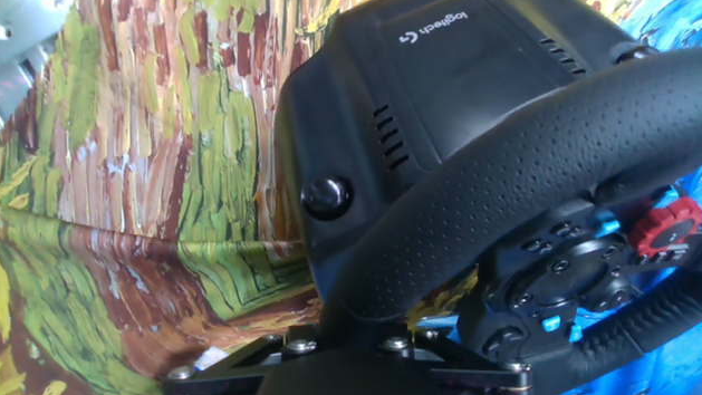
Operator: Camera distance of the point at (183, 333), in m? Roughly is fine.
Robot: 0.42 metres
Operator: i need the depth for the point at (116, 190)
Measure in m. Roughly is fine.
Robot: 0.41 metres
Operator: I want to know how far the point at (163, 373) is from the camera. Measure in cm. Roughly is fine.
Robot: 43 centimetres
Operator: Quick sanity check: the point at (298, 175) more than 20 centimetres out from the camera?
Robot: yes
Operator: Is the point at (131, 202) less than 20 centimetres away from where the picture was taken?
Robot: no
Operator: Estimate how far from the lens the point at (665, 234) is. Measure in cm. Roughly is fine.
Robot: 25 centimetres
